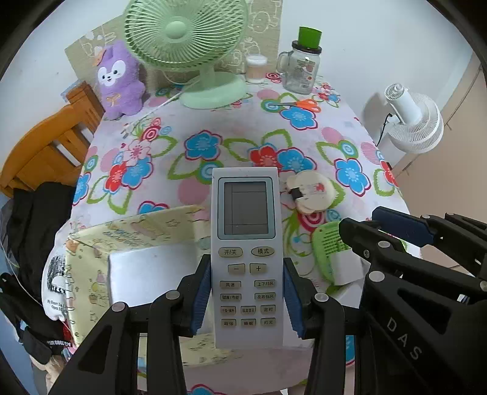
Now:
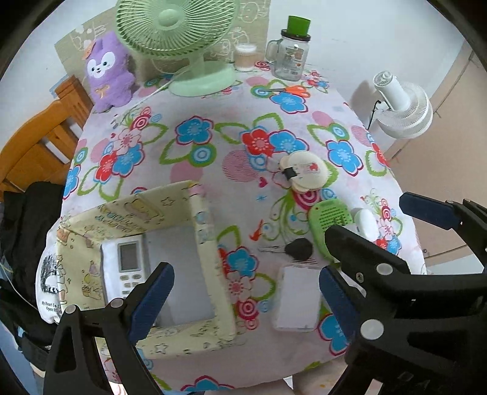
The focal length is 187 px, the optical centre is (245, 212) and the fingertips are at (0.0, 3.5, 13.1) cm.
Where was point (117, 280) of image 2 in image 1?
[123, 289]
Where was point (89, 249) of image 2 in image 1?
[97, 258]
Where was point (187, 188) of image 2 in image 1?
[192, 212]
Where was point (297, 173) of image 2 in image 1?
[303, 194]
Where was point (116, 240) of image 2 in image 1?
[123, 252]
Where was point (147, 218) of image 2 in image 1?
[154, 235]
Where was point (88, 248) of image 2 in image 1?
[96, 257]
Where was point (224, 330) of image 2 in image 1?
[220, 347]
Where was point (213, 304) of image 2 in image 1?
[211, 322]
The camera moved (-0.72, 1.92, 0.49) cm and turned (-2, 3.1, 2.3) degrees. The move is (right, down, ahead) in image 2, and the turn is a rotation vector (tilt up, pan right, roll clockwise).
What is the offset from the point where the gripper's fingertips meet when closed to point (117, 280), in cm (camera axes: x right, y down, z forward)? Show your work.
Same point in image 1: (123, 289)
Lens distortion: too large to triangulate
Depth by eye ≈ 21.0 cm
Right of the camera ≈ -18.5 cm
Down from the camera ≈ 9.9 cm
From the fingertips = (right, down, depth) - fingertips = (-18.5, 9.9, 21.0) - (0.0, 3.5, 13.1) = (-18.5, 6.4, 7.9) cm
Between the fingers? no
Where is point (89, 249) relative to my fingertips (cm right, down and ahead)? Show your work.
Same point in image 1: (97, 258)
Lens distortion: too large to triangulate
Depth by eye ≈ 19.0 cm
Right of the camera ≈ -21.7 cm
Down from the camera ≈ 5.1 cm
From the fingertips = (right, down, depth) - fingertips = (-21.7, 5.1, 19.0) - (0.0, 3.5, 13.1) = (-21.7, 1.6, 5.9) cm
Between the fingers? no
